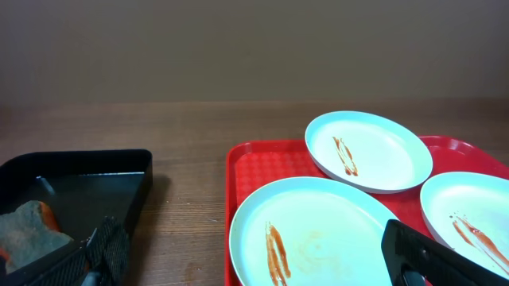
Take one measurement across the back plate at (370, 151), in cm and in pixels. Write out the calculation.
Real span ≈ 18.0 cm
Opposite edges: (307, 128), (428, 175)
Apparent span = √((428 − 307)² + (175 − 128)²) = 130 px
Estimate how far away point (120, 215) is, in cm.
30.1
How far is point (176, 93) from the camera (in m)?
0.584
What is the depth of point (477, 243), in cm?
27.7
